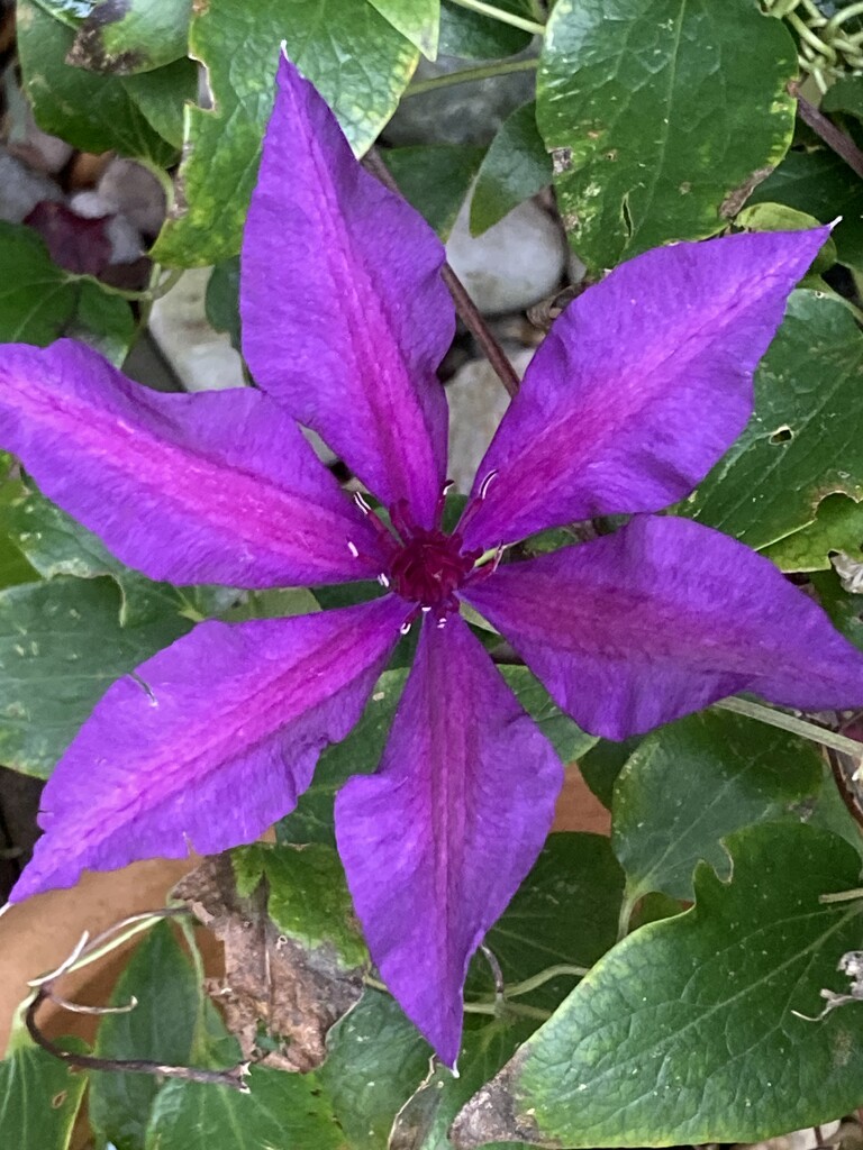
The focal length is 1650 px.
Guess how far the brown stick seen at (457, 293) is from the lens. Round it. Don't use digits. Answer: twenty-nine centimetres
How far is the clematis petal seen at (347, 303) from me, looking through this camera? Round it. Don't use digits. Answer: twenty-two centimetres
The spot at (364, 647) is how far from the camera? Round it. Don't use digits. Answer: twenty-three centimetres
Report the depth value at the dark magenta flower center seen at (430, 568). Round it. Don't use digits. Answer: twenty-three centimetres
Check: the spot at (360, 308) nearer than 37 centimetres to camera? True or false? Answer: true
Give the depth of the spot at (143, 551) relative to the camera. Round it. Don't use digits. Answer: twenty-two centimetres
